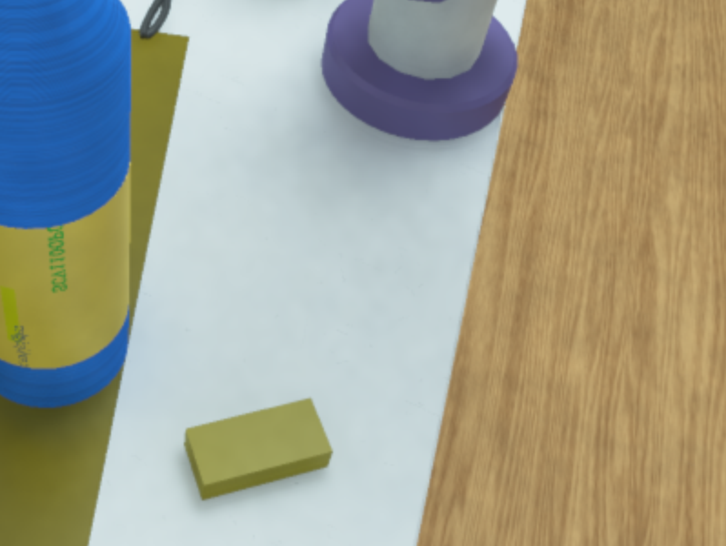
The bottle at 31,133: more than 60 centimeters from the lens or not? no
Give the depth of point 595,501 relative to the camera. (Unit: centimetres) The depth is 159.5 centimeters.
What's the distance between the bottle at 31,133 and the block at 257,448? (Unit: centimetres) It comes to 22.7 centimeters.
Report the depth value at point 42,366. (Unit: centimetres) The camera is 56.1 centimeters from point 42,366.
From the camera, how far is the block at 257,448? (Unit: centimetres) Maybe 58.2 centimeters.
Farther one, point 86,60 or point 2,275? The more distant is point 2,275.
Tell which is farther away: point 261,463 or point 277,93. The more distant is point 277,93.
what depth is point 197,466 at
(Unit: centimetres) 57.1 centimeters.
